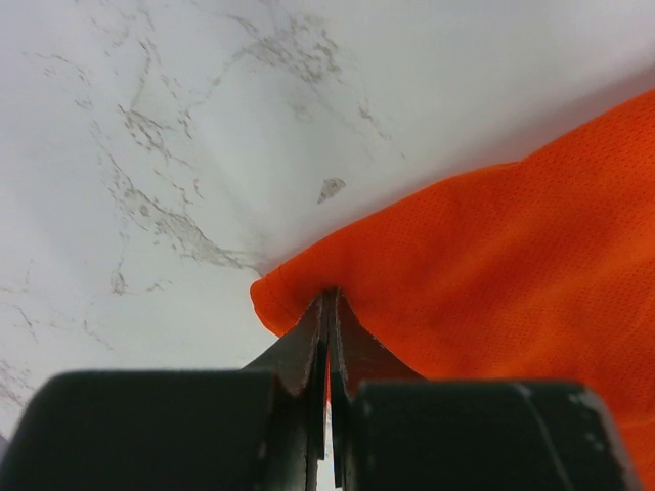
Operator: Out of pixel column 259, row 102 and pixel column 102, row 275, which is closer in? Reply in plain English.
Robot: That's pixel column 259, row 102.
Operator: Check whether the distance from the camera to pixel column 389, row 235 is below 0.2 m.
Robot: yes
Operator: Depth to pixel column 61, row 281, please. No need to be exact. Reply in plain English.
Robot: It's about 0.19 m away.
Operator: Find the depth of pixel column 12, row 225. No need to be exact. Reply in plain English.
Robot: The depth is 0.18 m.
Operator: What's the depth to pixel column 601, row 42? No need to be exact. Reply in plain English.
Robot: Approximately 0.10 m.
